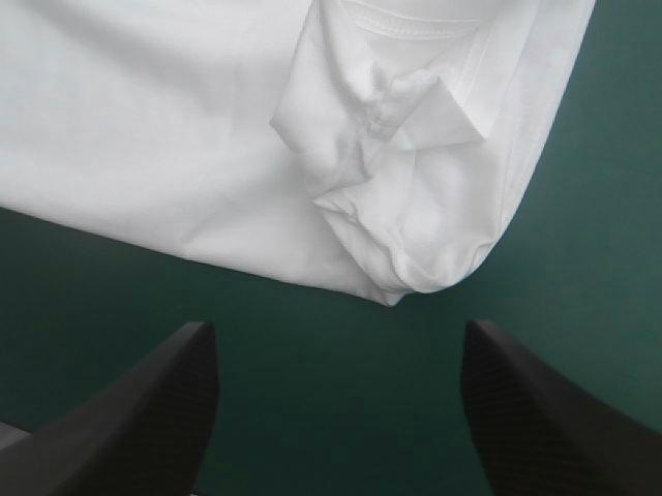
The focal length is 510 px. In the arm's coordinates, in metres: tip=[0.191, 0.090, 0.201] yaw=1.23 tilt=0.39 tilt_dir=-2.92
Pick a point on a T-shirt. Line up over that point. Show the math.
T-shirt: pixel (403, 259)
Going straight down, the gripper lands at: (382, 290)
Gap right in the picture ~ 0.009 m
Gap up in the picture ~ 0.014 m
Picture right, in the arm's axes = (cos(yaw), sin(yaw)) = (cos(1.23), sin(1.23)) = (0.334, 0.942)
Picture up, in the arm's axes = (-sin(yaw), cos(yaw)) = (-0.942, 0.334)
Move = gap right * picture right + gap up * picture up = 0.009 * (0.334, 0.942) + 0.014 * (-0.942, 0.334) = (-0.010, 0.013) m
New position = tip + move = (0.191, 0.090) + (-0.010, 0.013) = (0.181, 0.103) m
Length of the move = sqrt((-0.010)**2 + 0.013**2) = 0.016 m
Lined up already (within 0.02 m)? 0.016 < 0.02, so yes
